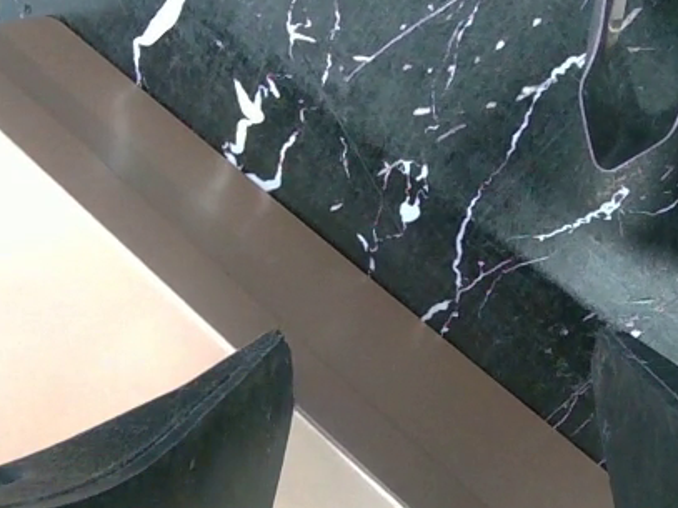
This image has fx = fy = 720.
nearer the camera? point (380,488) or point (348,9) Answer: point (380,488)
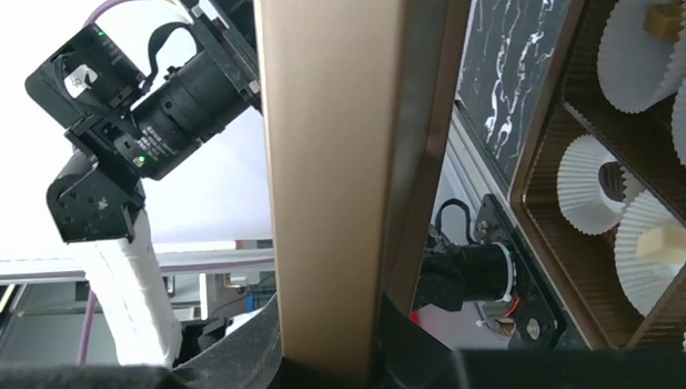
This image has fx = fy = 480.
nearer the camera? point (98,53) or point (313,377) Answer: point (313,377)
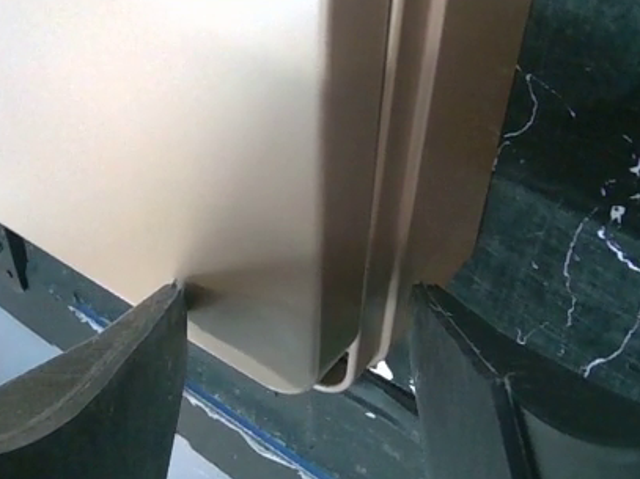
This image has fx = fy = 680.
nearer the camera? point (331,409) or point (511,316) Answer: point (511,316)
